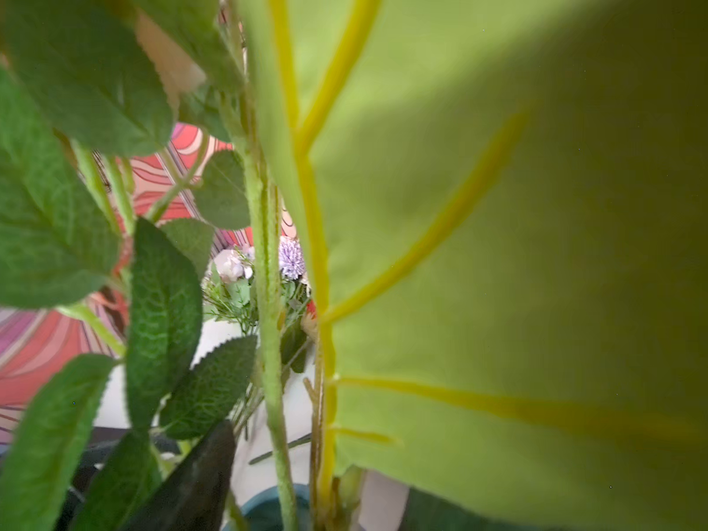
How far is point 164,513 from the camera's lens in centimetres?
5.5

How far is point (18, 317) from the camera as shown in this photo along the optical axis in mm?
441

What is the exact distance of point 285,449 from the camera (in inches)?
3.34

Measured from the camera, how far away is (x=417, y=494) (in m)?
0.068

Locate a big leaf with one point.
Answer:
[518, 275]

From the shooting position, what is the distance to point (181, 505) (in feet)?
0.189

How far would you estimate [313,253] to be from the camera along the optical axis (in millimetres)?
59

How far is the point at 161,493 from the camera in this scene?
0.191ft

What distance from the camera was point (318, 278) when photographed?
0.197ft
